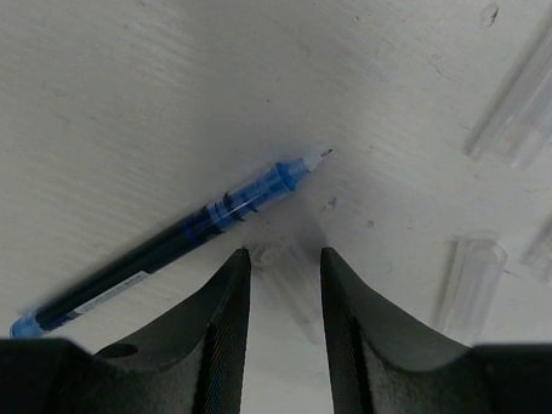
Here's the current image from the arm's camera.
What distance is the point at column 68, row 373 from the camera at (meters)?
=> It's about 0.034m away.
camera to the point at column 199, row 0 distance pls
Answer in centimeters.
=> I'd estimate 10.9cm.
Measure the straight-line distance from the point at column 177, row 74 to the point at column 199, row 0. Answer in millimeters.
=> Estimated: 19mm.
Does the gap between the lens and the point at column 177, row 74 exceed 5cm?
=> Yes.
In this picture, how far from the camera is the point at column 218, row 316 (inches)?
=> Depth: 3.6in.
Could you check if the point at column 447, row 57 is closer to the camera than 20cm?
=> Yes.
